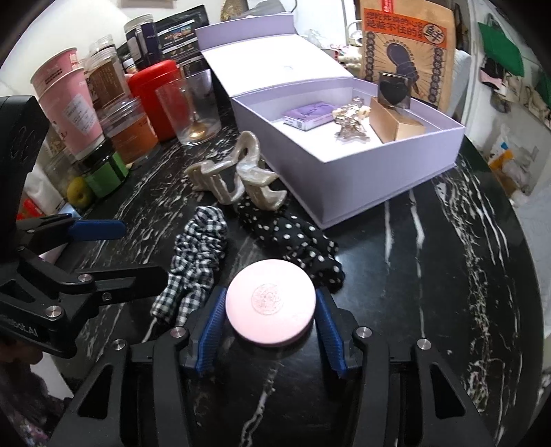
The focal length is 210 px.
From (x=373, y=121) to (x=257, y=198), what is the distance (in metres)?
0.22

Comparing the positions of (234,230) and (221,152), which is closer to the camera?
(234,230)

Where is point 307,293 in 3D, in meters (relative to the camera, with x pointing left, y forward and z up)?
(-0.019, 0.107, -0.031)

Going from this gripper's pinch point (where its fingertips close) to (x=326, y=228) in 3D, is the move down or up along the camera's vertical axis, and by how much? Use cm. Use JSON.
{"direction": "up", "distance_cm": 4.2}

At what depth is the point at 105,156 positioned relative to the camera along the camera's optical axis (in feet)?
0.74

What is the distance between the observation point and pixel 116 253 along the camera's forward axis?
18.1 cm

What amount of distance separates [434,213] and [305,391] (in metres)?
0.18

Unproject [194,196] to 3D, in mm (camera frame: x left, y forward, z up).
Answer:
(81, 211, 40)

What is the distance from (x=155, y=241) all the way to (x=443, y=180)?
0.31 m

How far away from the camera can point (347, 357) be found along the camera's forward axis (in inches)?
2.58

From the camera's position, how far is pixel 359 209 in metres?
0.16

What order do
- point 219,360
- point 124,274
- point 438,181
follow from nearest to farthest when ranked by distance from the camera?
point 124,274 < point 219,360 < point 438,181

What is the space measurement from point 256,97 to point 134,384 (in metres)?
0.33

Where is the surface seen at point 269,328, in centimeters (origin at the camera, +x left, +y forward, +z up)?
(0.1, 9.9, -4.7)

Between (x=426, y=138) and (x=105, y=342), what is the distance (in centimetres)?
32.4

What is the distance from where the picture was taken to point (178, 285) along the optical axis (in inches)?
5.08

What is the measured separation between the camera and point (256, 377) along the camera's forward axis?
4.02 inches

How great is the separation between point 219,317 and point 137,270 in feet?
0.16

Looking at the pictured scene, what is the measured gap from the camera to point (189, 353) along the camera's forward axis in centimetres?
6.8

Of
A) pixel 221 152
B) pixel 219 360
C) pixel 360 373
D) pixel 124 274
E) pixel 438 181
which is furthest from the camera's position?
pixel 221 152

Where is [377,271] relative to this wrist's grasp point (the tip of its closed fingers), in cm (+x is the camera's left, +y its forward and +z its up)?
(-7.2, 0.1, 1.1)

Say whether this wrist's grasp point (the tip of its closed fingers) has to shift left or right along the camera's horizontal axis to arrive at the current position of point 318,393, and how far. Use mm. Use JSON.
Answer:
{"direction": "right", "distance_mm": 25}

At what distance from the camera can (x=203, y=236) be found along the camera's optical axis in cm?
14.3

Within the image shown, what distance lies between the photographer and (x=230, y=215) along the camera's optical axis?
0.604ft

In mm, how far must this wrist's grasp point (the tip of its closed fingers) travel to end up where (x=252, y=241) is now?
48

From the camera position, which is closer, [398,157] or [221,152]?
[398,157]

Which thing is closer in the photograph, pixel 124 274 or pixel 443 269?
pixel 124 274
